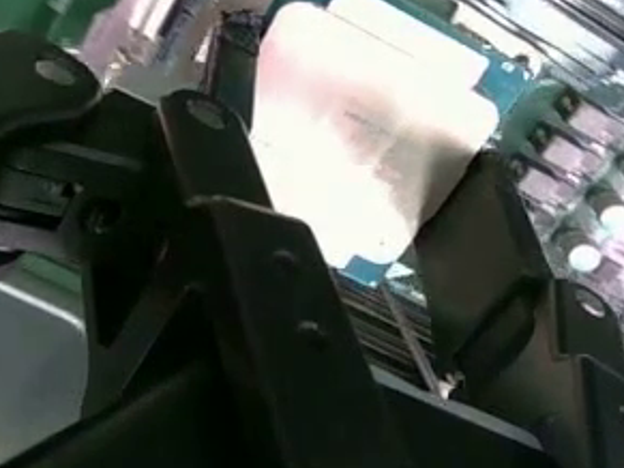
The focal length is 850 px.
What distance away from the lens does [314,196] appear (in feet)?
0.518

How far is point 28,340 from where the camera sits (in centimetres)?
22.3

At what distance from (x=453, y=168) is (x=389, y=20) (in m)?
0.030

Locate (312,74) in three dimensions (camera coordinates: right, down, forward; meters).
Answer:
(0.000, -0.027, 0.144)

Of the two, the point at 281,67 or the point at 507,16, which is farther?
the point at 507,16

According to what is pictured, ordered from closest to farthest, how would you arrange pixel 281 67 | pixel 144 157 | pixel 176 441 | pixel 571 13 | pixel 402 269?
pixel 176 441, pixel 144 157, pixel 281 67, pixel 571 13, pixel 402 269

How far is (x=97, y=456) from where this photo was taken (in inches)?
2.69

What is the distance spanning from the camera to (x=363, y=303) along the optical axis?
0.793ft

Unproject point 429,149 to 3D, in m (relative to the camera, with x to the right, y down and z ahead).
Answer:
(0.021, -0.015, 0.153)

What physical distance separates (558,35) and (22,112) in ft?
0.468

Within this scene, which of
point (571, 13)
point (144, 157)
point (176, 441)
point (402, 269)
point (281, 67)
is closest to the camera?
point (176, 441)

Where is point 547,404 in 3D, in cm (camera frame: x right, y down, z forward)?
(2.9, 2.1, 10.6)

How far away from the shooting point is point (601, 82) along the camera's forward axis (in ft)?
0.681

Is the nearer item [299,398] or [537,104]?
[299,398]

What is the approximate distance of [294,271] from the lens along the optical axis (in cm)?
8.9

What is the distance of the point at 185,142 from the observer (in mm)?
106

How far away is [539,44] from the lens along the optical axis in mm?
202

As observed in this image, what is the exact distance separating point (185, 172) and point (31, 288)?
15.1 centimetres

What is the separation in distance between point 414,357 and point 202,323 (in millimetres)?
166

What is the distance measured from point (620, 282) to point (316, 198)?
0.120m

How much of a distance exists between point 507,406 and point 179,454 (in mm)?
58

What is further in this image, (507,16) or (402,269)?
(402,269)

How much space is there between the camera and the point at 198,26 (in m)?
0.196
